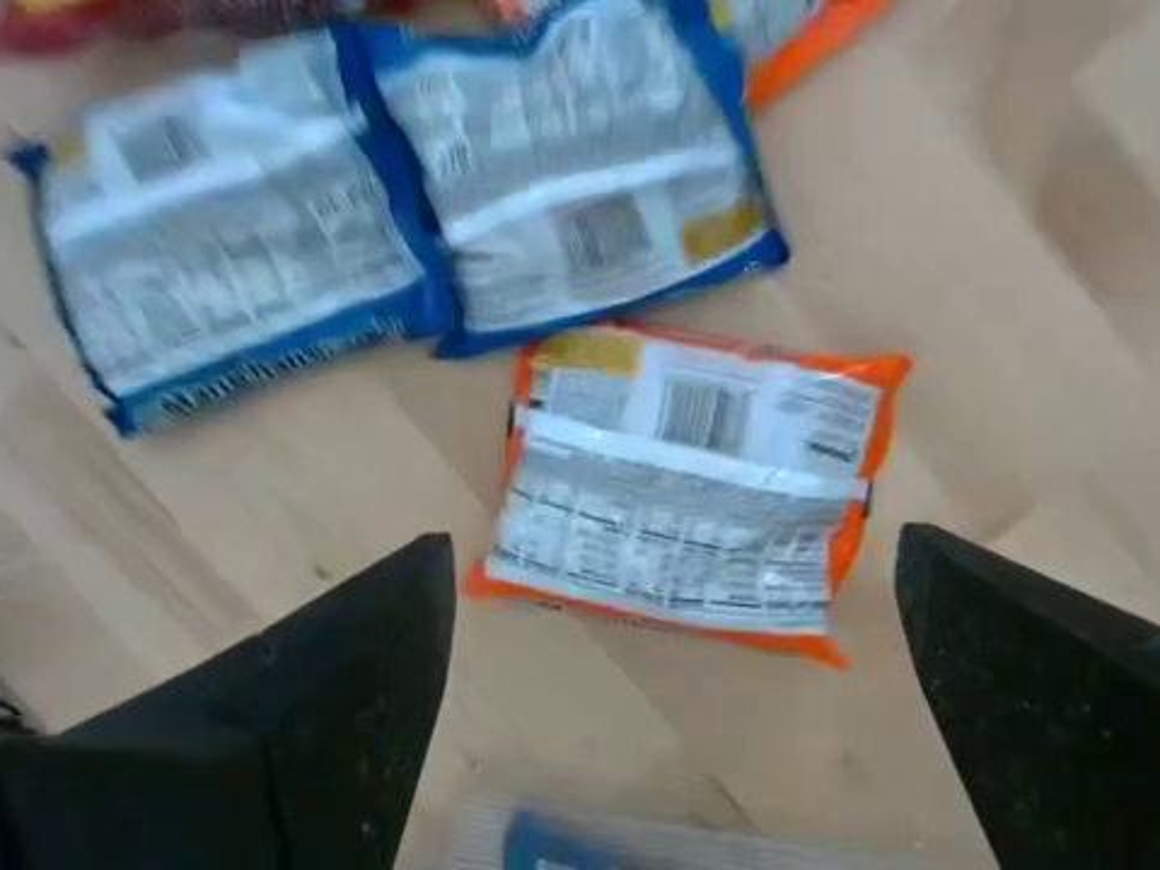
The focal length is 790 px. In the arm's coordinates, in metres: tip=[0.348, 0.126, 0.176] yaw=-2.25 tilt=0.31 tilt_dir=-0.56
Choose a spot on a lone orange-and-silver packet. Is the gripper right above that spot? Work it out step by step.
Lone orange-and-silver packet: pixel (685, 491)
Spot straight below the gripper: (652, 463)
Error right in the picture ≈ 0.012 m
Error up in the picture ≈ -0.010 m
Picture right, in the arm's axes = (cos(yaw), sin(yaw)) = (cos(-2.25), sin(-2.25)) = (-0.628, -0.778)
Picture up, in the arm's axes = (-sin(yaw), cos(yaw)) = (0.778, -0.628)
Move = error right × picture right + error up × picture up = 0.012 × (-0.628, -0.778) + (-0.010) × (0.778, -0.628) = (-0.015, -0.003) m
New position = tip + move = (0.348, 0.126) + (-0.015, -0.003) = (0.333, 0.123) m
Distance to move = √((-0.015)² + (-0.003)²) = 0.015 m
Lined up (within 0.02 m)? 0.015 < 0.02, so yes
